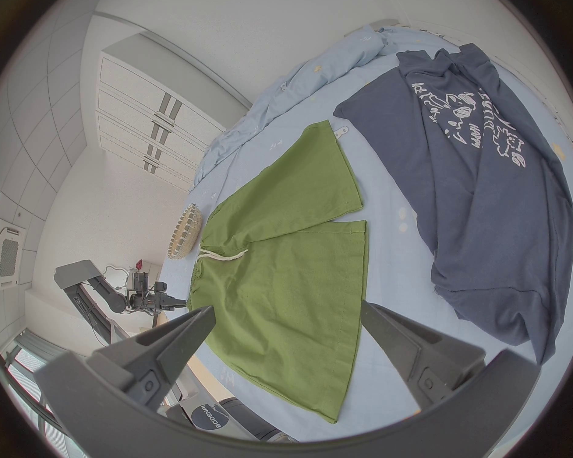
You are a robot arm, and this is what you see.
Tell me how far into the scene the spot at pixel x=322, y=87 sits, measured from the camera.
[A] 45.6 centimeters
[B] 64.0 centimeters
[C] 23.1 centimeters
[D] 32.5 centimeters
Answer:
A
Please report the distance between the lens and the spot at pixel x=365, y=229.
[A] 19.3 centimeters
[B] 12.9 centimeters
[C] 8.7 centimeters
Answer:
A
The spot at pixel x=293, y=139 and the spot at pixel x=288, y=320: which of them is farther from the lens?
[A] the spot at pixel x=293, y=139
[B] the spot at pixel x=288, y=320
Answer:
A
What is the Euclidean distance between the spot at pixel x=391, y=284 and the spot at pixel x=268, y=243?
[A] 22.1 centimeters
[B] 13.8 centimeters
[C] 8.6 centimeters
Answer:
A
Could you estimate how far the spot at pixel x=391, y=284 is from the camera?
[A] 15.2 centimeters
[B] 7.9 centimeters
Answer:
A
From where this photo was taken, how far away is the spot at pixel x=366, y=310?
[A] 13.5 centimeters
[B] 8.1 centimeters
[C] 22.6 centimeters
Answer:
B
